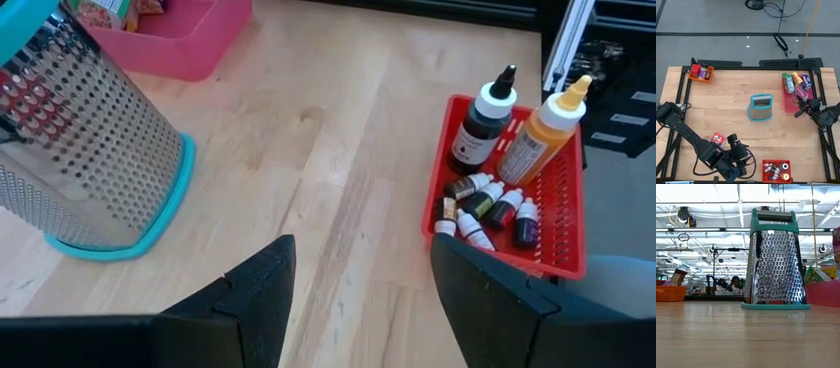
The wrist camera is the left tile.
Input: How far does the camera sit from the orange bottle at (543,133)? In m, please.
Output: Roughly 0.259 m.
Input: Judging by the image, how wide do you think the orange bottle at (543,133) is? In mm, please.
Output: 35 mm or so.
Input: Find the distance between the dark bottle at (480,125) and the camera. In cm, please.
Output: It's roughly 26.8 cm from the lens.
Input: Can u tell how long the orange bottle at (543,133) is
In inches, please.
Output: 4.2 in.
